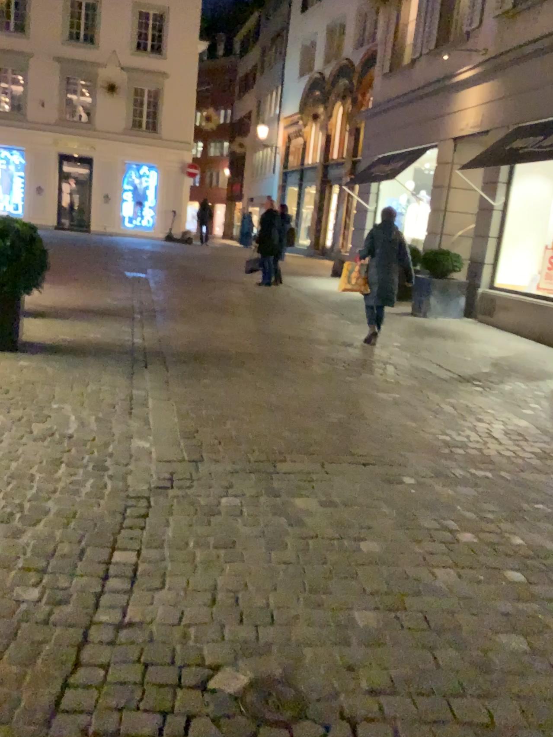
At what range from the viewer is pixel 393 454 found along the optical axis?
3990mm

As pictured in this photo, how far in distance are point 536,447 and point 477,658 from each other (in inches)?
97.7

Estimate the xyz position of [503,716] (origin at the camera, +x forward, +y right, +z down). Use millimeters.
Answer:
(1887, 618, 948)

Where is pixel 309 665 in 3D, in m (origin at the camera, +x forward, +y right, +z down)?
(2.03, 0.10, 0.87)

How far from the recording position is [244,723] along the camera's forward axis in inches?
70.3

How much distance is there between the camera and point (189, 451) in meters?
3.70

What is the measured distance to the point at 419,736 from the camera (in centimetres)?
179

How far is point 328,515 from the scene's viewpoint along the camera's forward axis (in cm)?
307

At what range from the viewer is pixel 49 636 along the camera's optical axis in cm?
204

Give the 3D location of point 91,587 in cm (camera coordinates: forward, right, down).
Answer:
(232, -62, 73)

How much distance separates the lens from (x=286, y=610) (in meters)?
2.30

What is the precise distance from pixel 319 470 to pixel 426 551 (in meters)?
0.91

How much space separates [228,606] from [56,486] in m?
1.13

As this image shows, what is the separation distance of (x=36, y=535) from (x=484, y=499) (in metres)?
2.11

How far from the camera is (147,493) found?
10.2ft

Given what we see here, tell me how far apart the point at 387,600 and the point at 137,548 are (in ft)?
3.09

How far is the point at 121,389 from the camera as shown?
15.4 feet

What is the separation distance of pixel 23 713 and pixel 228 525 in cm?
124
